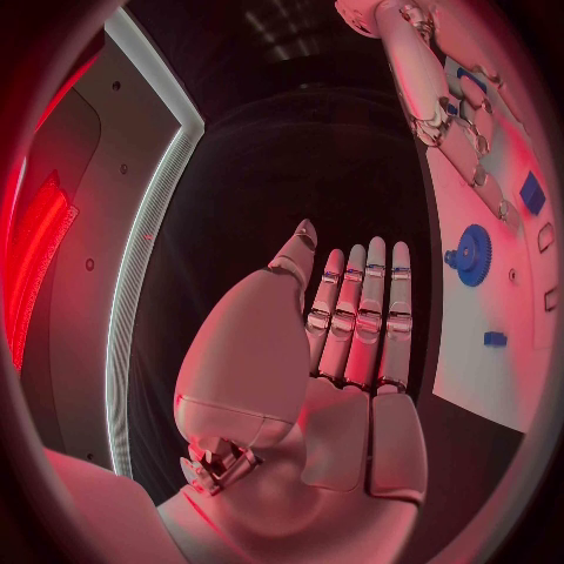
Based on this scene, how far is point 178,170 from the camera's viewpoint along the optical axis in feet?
3.866

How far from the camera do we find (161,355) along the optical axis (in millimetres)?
728

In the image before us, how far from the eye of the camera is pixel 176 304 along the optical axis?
2.501 ft

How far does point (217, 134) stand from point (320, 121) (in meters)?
0.941

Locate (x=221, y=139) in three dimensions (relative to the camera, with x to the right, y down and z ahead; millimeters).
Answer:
(-514, -934, 1055)

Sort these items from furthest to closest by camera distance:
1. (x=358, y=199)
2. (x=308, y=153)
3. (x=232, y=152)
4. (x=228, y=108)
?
(x=228, y=108)
(x=232, y=152)
(x=308, y=153)
(x=358, y=199)

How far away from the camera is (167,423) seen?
60.4 centimetres

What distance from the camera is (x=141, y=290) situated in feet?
3.226

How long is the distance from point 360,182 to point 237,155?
2.480ft

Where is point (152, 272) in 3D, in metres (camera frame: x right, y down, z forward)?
(-0.992, -0.064, 0.964)

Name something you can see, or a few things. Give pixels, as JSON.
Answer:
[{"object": "blue block", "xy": [530, 192]}, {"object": "blue gear", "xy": [472, 254]}]

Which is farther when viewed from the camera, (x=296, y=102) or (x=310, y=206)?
(x=296, y=102)

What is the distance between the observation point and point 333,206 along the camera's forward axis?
0.563m

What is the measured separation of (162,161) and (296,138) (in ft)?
4.086

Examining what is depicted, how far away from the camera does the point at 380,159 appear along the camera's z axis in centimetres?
54.1

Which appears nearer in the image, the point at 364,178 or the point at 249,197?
the point at 364,178

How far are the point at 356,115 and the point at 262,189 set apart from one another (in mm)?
624

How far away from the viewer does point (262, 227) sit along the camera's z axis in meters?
0.658
